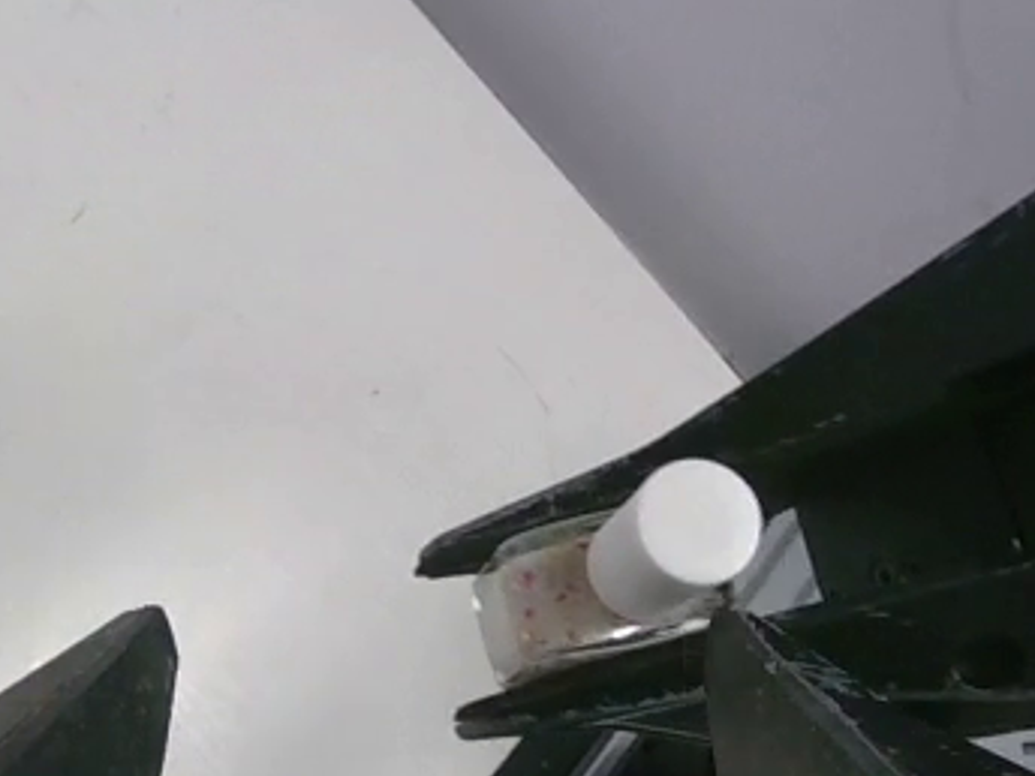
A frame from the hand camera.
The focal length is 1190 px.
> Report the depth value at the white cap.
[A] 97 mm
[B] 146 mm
B
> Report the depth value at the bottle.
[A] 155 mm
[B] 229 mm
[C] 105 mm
A
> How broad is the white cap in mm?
15 mm
